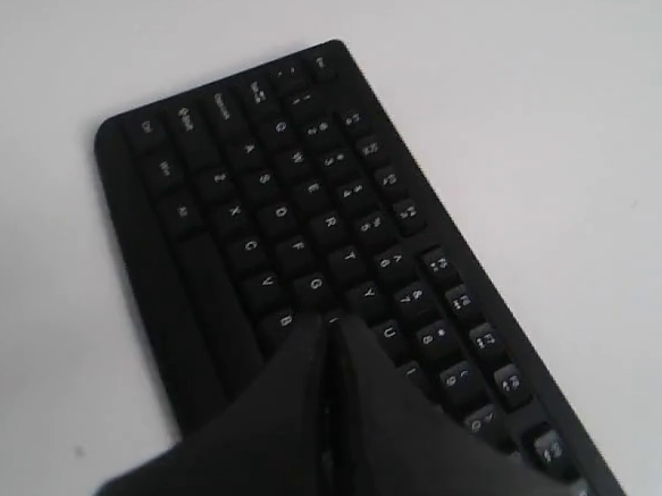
<question>How far does the camera sit from the point at (644, 160), in cm?</question>
<answer>About 32.0 centimetres.</answer>
<question>Which one is more in the foreground, the point at (18, 376) or the point at (120, 42)?</question>
<answer>The point at (18, 376).</answer>
<question>Tell me the distance from the viewpoint to the point at (156, 134). (in cm)</question>
<answer>About 27.0 centimetres.</answer>
<question>what is distance of the point at (386, 149) to the camera
(in cm)</question>
<answer>About 27.9 centimetres.</answer>
<question>the depth at the point at (376, 262), in cm?</question>
<answer>About 25.3 centimetres.</answer>
